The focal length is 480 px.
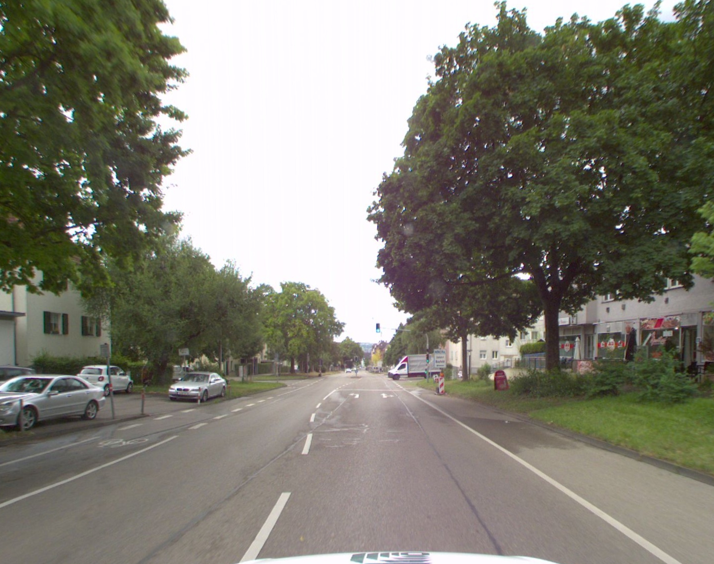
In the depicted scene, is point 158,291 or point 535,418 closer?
point 535,418

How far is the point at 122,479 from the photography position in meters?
7.00

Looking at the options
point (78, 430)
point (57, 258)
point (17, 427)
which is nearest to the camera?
point (17, 427)

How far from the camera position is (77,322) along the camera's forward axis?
1334 inches

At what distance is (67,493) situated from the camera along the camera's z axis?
20.2ft

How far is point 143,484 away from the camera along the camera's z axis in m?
6.57

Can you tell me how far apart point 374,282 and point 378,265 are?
428cm

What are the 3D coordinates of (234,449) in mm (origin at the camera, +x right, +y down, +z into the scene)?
(-2518, 3412, 9706)

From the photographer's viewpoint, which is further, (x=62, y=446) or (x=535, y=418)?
(x=535, y=418)

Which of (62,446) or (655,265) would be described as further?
(655,265)

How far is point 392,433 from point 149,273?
78.2 ft

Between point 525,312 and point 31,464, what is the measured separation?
75.8 ft

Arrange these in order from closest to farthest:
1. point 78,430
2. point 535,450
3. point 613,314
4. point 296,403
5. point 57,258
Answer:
point 535,450, point 78,430, point 57,258, point 296,403, point 613,314

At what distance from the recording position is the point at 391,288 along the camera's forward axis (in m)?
19.8

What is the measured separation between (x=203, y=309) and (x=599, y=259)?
22.0 metres

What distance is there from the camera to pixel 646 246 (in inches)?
566

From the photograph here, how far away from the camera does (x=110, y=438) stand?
12022 millimetres

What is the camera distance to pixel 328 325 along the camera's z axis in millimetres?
73695

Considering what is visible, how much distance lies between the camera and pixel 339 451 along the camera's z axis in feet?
30.0

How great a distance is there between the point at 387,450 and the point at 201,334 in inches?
986

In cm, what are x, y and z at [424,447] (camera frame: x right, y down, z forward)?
(137, 328, 932)

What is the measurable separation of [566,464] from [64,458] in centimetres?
917

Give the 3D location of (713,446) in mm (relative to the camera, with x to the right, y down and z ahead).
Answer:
(5464, 2445, 6793)
